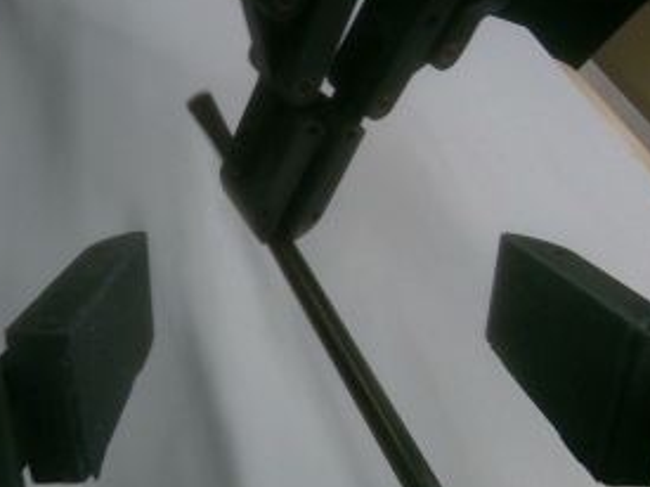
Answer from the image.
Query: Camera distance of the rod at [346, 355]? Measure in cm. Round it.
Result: The picture puts the rod at [346, 355] at a depth of 13 centimeters.
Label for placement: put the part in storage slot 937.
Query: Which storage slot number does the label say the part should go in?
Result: Slot 937
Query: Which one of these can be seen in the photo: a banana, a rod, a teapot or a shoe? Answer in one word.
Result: Rod
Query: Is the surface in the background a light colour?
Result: Yes, it is
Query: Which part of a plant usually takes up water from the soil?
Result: The roots
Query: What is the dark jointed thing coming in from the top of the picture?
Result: A robot gripper
